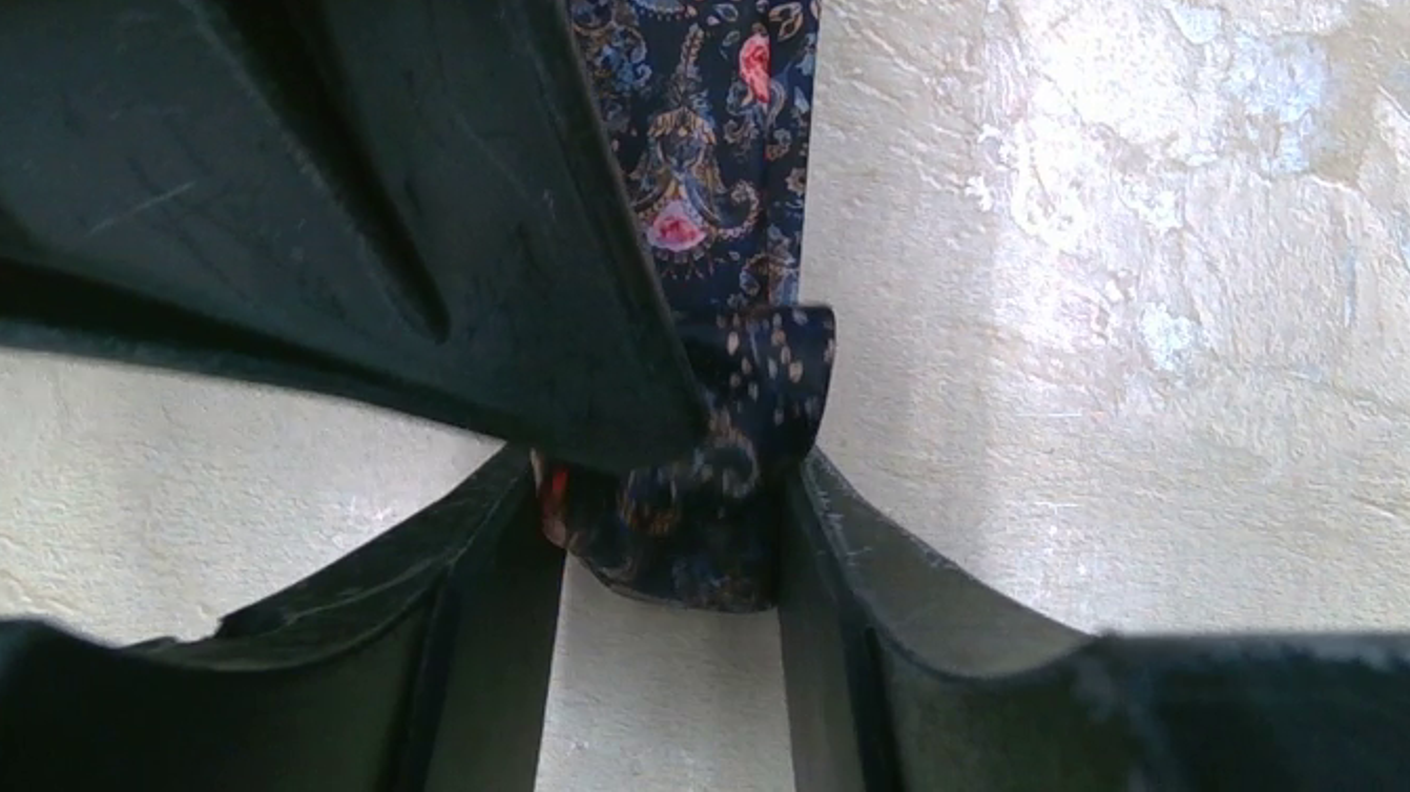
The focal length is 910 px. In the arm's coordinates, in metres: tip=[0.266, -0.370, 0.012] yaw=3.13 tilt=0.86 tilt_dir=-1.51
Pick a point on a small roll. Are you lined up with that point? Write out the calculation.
Small roll: at (696, 509)
Going straight down, the gripper lands at: (670, 440)
Error right in the picture ≈ 0.006 m
Error up in the picture ≈ -0.007 m
Picture right, in the arm's axes = (cos(yaw), sin(yaw)) = (cos(3.13), sin(3.13)) = (-1.000, 0.012)
Picture up, in the arm's axes = (-sin(yaw), cos(yaw)) = (-0.012, -1.000)
Move = error right × picture right + error up × picture up = 0.006 × (-1.000, 0.012) + (-0.007) × (-0.012, -1.000) = (-0.006, 0.007) m
New position = tip + move = (0.266, -0.370) + (-0.006, 0.007) = (0.260, -0.363) m
Distance to move = √((-0.006)² + 0.007²) = 0.009 m
Lined up (within 0.02 m)? 0.009 < 0.02, so yes
